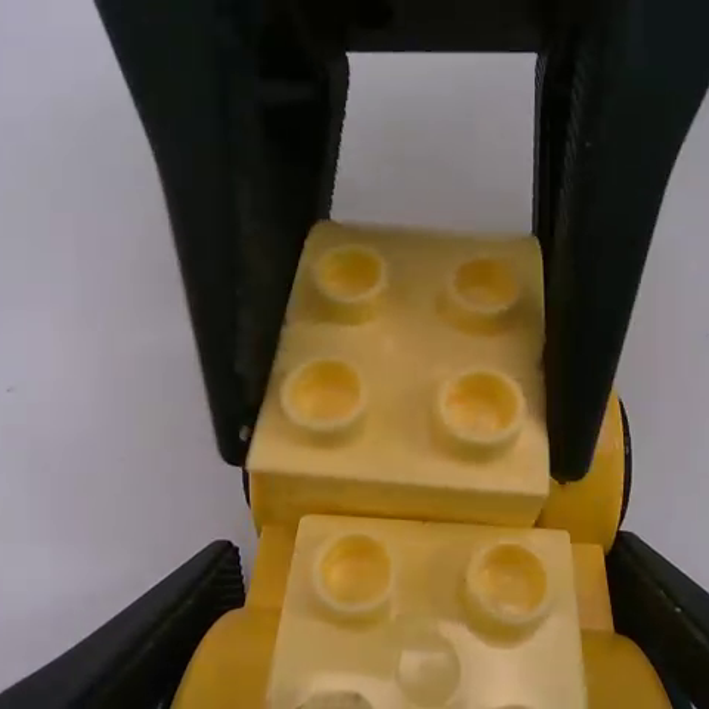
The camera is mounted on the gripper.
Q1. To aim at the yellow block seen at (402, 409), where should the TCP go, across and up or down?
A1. Left: 0.2 cm, then up: 3.9 cm

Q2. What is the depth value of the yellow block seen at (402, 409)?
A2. Approximately 6.6 cm

